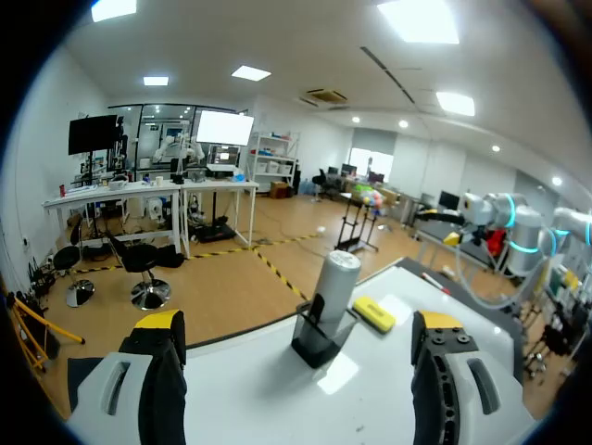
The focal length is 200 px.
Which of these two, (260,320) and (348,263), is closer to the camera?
(348,263)

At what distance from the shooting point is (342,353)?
0.981 feet

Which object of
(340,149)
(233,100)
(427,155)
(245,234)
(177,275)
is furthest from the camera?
(340,149)

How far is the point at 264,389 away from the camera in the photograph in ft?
0.694

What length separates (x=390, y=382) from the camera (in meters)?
0.230

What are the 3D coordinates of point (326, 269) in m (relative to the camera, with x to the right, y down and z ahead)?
(0.038, 0.058, 0.236)

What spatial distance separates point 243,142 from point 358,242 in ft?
7.041

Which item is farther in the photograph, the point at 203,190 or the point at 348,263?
the point at 203,190

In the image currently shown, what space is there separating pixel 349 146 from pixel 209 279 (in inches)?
226.76

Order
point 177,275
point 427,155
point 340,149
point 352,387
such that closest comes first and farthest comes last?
1. point 352,387
2. point 177,275
3. point 427,155
4. point 340,149

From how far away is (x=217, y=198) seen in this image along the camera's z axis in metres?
3.926

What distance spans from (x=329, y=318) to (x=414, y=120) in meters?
4.627

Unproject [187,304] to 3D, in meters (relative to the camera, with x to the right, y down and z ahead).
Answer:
(-0.820, 0.607, 1.221)

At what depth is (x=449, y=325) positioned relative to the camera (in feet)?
0.225

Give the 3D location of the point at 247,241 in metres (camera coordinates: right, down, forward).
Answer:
(-0.597, 0.233, 2.379)

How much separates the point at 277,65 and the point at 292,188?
3.019 metres

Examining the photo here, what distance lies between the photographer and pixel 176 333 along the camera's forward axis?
0.266 ft

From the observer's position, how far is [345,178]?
201.05 inches

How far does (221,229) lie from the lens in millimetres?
2427

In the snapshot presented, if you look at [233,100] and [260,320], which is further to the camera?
[233,100]

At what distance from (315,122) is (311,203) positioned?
2.380m

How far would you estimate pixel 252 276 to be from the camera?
5.675 ft

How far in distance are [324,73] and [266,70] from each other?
1.014m
